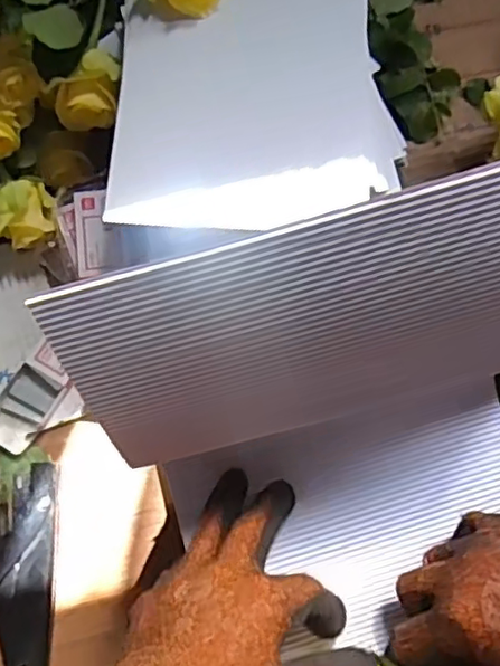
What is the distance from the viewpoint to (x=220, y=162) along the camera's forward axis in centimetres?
44.6

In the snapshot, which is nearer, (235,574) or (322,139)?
(235,574)

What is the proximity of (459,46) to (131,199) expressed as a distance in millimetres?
364

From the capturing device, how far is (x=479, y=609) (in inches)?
13.00

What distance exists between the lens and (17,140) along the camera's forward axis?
0.507m

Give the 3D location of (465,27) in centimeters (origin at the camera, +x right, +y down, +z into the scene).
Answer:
(19.5, -27.6, 62.2)

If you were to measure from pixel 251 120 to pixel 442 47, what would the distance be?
26.3 cm

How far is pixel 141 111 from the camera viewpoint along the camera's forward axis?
44.4cm

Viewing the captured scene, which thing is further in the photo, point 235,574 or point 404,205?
point 235,574

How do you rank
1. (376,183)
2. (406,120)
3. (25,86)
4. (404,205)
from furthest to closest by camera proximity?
(406,120), (25,86), (376,183), (404,205)

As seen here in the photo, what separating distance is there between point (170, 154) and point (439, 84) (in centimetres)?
27.3

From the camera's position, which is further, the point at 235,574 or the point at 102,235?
the point at 102,235

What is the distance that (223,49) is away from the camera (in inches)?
17.97

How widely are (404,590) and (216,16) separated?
14.68 inches

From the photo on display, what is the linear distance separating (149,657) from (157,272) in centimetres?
16.9

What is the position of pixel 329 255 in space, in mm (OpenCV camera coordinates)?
(35, -35, 310)

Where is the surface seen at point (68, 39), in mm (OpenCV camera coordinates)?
(-122, -198, 464)

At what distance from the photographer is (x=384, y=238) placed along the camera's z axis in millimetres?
304

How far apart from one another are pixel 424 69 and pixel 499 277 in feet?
1.133

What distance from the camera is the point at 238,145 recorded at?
450 millimetres

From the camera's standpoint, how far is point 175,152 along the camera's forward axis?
1.451ft

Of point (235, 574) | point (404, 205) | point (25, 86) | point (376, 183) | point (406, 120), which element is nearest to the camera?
point (404, 205)

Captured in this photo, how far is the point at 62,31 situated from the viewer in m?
0.463
